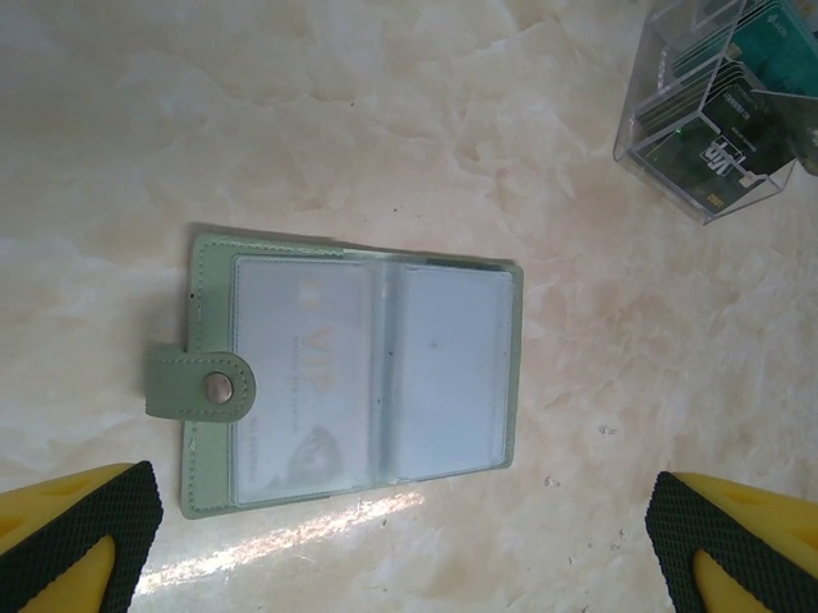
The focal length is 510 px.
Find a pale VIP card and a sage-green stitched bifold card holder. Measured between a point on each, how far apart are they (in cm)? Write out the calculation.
Pale VIP card: at (302, 312), depth ~ 20.0 cm
Sage-green stitched bifold card holder: at (339, 369), depth ~ 20.7 cm
Gap across the image ~ 2.7 cm
Depth gap = 20.7 - 20.0 = 0.7 cm
Straight-line distance = sqrt(gap across the image**2 + depth gap**2) = sqrt(2.7**2 + 0.7**2) = 2.8 cm
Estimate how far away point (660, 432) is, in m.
0.332
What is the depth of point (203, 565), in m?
0.189
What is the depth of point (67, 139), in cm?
16.1
